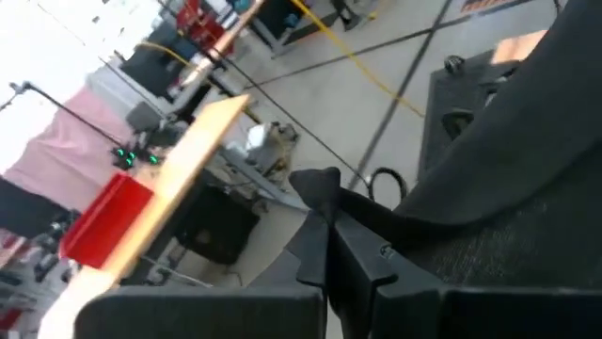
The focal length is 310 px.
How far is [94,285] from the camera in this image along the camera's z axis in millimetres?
2027

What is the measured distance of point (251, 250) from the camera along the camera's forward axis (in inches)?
117.43

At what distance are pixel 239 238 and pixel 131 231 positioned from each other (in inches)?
44.88

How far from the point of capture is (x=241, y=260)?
9.879 ft

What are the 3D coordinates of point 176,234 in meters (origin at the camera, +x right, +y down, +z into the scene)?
(-1.262, 0.617, 3.010)

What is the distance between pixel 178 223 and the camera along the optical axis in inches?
121.04

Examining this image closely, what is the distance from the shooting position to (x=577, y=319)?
0.114 feet

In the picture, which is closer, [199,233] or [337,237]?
[337,237]

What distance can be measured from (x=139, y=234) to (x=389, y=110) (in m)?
2.119

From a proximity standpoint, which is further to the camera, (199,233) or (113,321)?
(199,233)

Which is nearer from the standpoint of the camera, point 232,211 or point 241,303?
point 241,303

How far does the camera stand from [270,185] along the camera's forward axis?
114.03 inches

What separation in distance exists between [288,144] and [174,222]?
1.443 m

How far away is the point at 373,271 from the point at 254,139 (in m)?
3.731

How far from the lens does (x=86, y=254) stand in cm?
217.1

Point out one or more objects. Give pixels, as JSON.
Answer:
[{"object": "towel", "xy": [527, 180]}]

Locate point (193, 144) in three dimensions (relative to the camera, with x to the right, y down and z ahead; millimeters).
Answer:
(-898, -229, 2477)

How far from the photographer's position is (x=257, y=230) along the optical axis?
10.263ft
